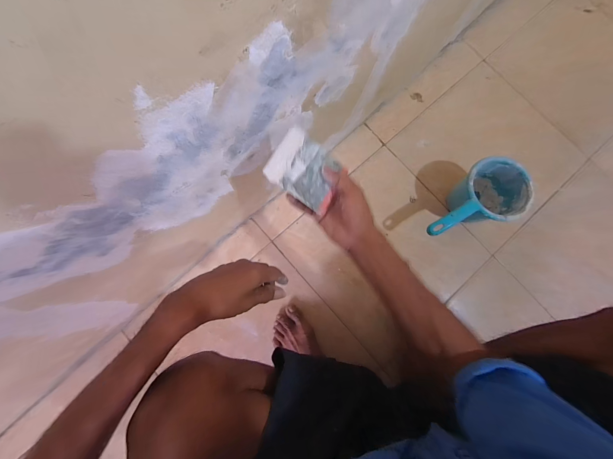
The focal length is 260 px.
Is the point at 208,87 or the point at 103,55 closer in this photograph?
the point at 103,55

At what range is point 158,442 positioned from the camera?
0.221m

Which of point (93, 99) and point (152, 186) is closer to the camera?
point (93, 99)

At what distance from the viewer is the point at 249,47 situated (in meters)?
0.257

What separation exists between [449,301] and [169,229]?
64.8 centimetres

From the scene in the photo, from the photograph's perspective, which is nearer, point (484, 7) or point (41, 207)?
point (41, 207)

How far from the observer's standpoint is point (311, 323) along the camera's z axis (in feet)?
2.110

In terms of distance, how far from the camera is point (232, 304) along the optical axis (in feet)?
0.963

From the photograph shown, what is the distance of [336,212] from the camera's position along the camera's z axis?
0.389 metres

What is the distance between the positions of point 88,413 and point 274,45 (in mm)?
392

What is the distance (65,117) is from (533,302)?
2.982 feet

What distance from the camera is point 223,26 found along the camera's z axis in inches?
8.61

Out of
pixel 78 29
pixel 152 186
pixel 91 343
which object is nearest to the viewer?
pixel 78 29

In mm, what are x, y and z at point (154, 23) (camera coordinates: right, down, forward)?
(-106, -144, 183)

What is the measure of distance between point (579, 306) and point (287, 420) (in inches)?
30.78

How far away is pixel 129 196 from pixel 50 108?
0.134 meters

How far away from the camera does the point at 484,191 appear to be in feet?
2.214

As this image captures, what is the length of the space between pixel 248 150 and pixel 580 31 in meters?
1.121

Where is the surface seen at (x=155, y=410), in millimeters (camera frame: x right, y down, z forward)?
(-131, 158, 230)

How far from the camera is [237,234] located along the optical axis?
66.0 cm

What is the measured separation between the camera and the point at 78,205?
25.7cm

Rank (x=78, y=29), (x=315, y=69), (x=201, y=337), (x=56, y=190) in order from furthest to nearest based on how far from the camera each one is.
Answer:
(x=201, y=337) → (x=315, y=69) → (x=56, y=190) → (x=78, y=29)

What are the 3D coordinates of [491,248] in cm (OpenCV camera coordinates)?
(47.0, 4.8, 67.0)
